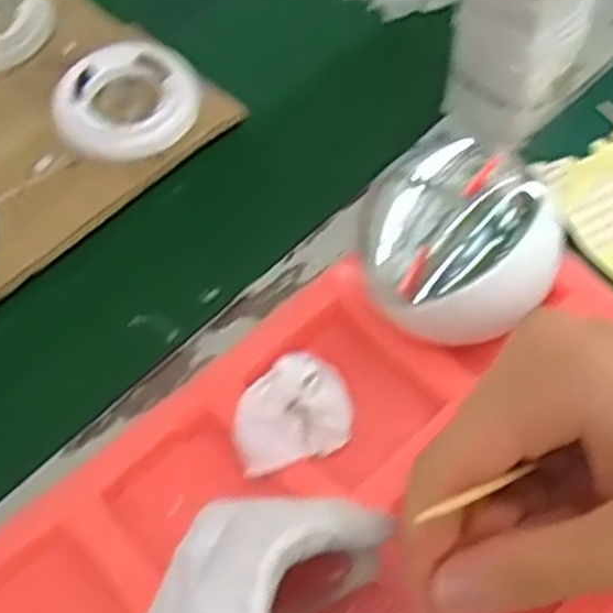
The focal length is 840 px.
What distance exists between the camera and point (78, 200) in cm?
42.3

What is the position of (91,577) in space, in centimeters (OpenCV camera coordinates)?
(-7.7, 9.8, 29.9)

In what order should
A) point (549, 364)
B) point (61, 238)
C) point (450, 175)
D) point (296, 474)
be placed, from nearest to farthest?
point (549, 364) → point (450, 175) → point (296, 474) → point (61, 238)

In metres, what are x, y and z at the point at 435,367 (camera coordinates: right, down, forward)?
(0.052, 0.025, 0.336)

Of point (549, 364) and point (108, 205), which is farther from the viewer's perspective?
point (108, 205)

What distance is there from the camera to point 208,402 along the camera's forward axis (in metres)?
0.34

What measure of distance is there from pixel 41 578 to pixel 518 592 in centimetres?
17.5

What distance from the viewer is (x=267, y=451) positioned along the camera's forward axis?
0.32 meters

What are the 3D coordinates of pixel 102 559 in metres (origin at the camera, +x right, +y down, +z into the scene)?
(-0.074, 0.092, 0.302)

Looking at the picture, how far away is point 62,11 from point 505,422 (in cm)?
38.7

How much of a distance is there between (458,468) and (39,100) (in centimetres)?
33.0

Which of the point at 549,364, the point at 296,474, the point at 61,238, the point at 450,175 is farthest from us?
the point at 61,238

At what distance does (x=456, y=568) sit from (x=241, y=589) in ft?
0.19

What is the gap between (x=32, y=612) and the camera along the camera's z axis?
292mm

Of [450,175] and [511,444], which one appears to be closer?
[511,444]

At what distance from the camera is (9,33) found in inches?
18.67

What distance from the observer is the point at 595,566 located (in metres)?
0.20

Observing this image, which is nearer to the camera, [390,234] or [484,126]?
[390,234]

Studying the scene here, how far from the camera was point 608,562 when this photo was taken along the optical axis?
0.667 feet

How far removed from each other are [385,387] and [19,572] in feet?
0.50

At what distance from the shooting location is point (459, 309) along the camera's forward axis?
0.32 metres

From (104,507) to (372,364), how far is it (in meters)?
0.12

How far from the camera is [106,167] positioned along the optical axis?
42.8 cm
